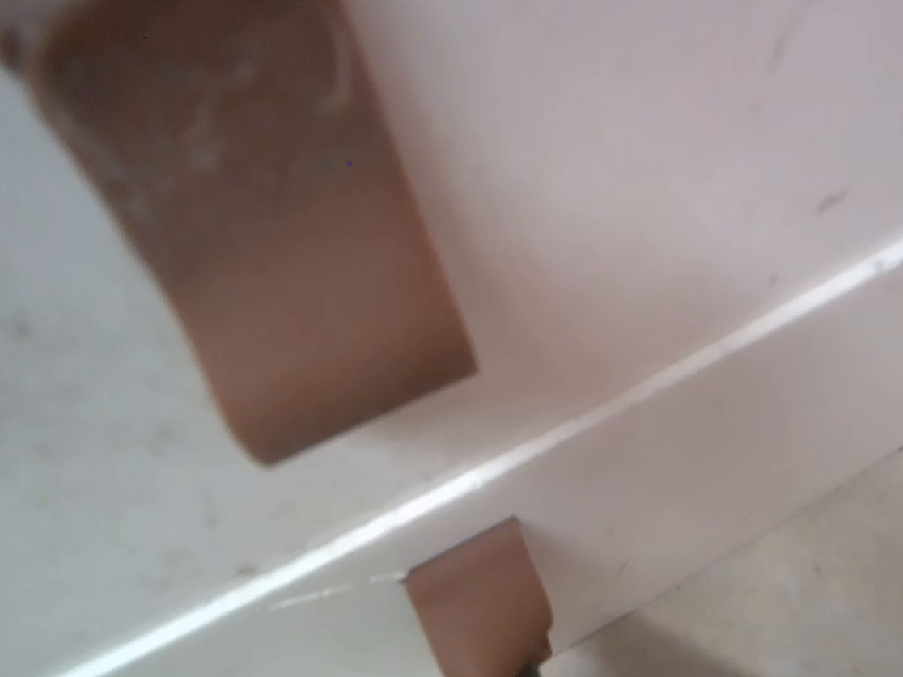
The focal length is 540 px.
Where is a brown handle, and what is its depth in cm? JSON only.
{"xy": [176, 43], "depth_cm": 3.6}
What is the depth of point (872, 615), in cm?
12.3
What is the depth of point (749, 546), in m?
0.137
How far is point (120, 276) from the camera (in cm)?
4.3
